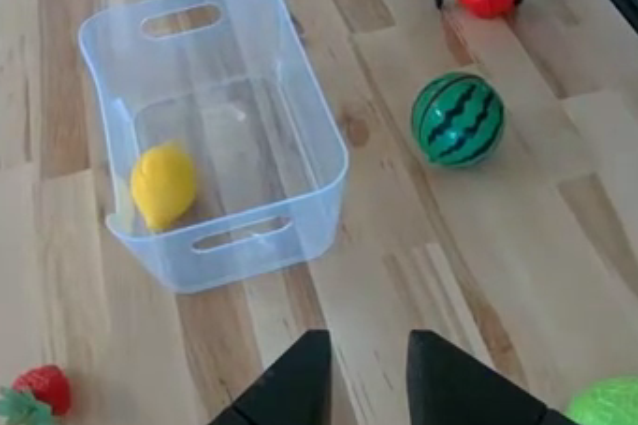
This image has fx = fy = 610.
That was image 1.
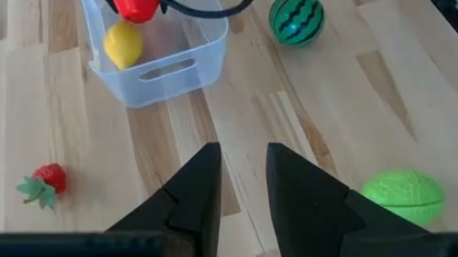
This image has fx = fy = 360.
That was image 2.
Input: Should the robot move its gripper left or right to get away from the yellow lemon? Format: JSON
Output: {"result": "right"}
